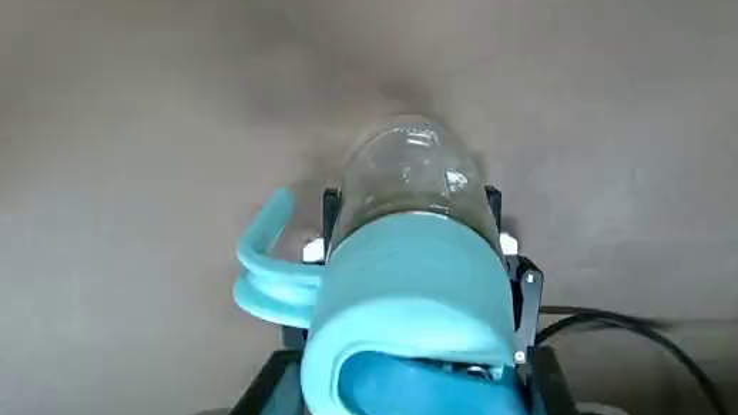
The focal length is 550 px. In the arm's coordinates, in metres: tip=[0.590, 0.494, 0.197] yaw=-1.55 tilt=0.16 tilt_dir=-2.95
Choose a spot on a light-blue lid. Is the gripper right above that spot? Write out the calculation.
Light-blue lid: at (408, 313)
Spot straight below the gripper: (416, 364)
Offset right in the image ≈ -0.001 m
Offset up in the image ≈ 0.024 m
Image right, in the arm's axes = (cos(yaw), sin(yaw)) = (cos(-1.55), sin(-1.55)) = (0.021, -1.000)
Image up, in the arm's axes = (-sin(yaw), cos(yaw)) = (1.000, 0.021)
Move = offset right × image right + offset up × image up = -0.001 × (0.021, -1.000) + 0.024 × (1.000, 0.021) = (0.024, 0.002) m
New position = tip + move = (0.590, 0.494) + (0.024, 0.002) = (0.614, 0.496) m
Distance to move = √(0.024² + 0.002²) = 0.024 m
Lined up (within 0.02 m)? 0.024 ≥ 0.02, so no
